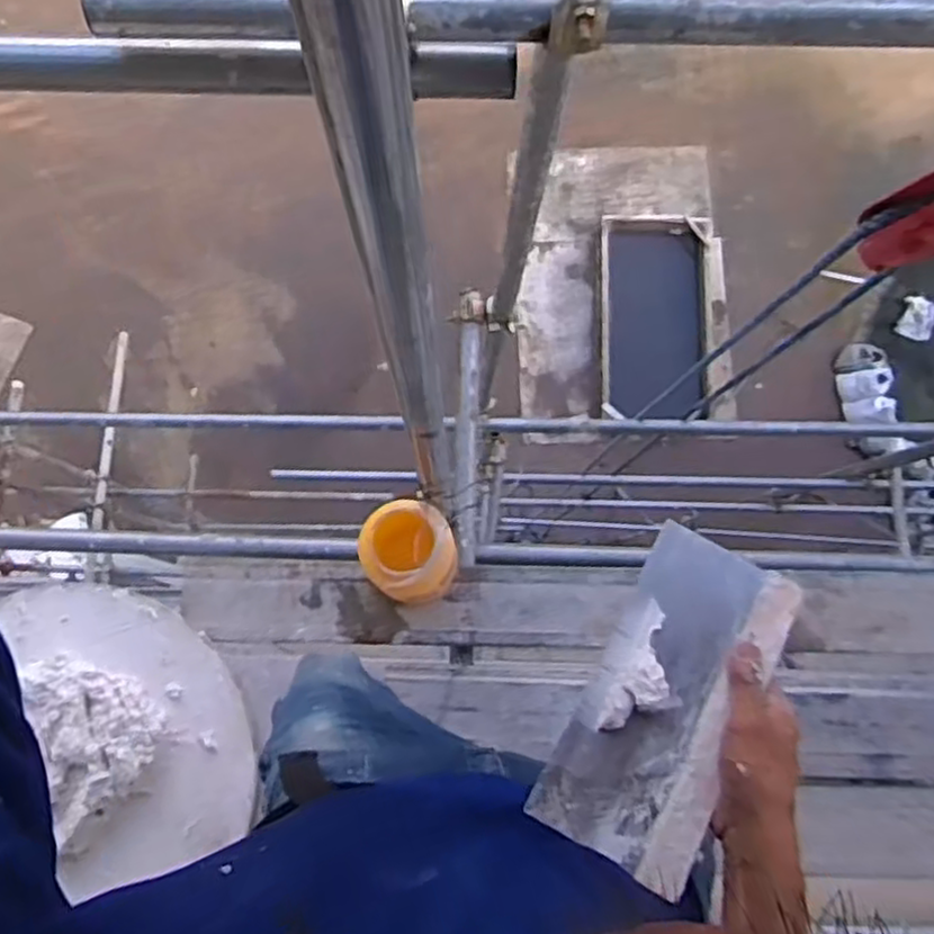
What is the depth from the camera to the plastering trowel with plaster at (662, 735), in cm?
59.7
